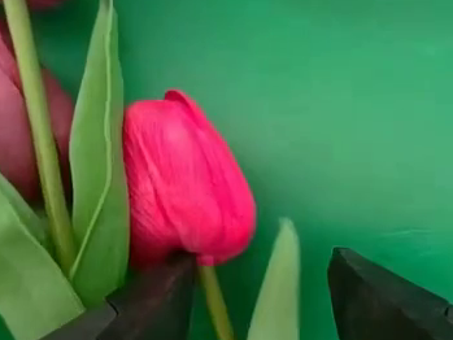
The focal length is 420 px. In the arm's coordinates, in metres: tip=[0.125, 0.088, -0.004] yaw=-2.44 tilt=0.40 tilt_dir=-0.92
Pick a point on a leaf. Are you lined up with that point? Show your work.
Leaf: pixel (97, 175)
Spot straight below the gripper: (243, 259)
Gap right in the image ≈ -0.037 m
Gap up in the image ≈ 0.022 m
Image right, in the arm's axes = (cos(yaw), sin(yaw)) = (cos(-2.44), sin(-2.44)) = (-0.764, -0.645)
Image up, in the arm's axes = (-sin(yaw), cos(yaw)) = (0.645, -0.764)
Move = gap right * image right + gap up * image up = -0.037 * (-0.764, -0.645) + 0.022 * (0.645, -0.764) = (0.042, 0.007) m
Target = tip + move = (0.125, 0.088) + (0.042, 0.007) = (0.167, 0.095) m
Length of the move = sqrt(0.042^2 + 0.007^2) = 0.043 m
Lined up (within 0.02 m)? 0.043 >= 0.02, so no
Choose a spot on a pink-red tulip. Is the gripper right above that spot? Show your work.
Pink-red tulip: pixel (187, 183)
Spot straight below the gripper: (243, 259)
Gap right in the image ≈ -0.016 m
Gap up in the image ≈ 0.020 m
Image right, in the arm's axes = (cos(yaw), sin(yaw)) = (cos(-2.44), sin(-2.44)) = (-0.764, -0.645)
Image up, in the arm's axes = (-sin(yaw), cos(yaw)) = (0.645, -0.764)
Move = gap right * image right + gap up * image up = -0.016 * (-0.764, -0.645) + 0.020 * (0.645, -0.764) = (0.025, -0.005) m
Target = tip + move = (0.125, 0.088) + (0.025, -0.005) = (0.150, 0.083) m
Length of the move = sqrt(0.025^2 + (-0.005)^2) = 0.025 m
Lined up (within 0.02 m)? 0.025 >= 0.02, so no
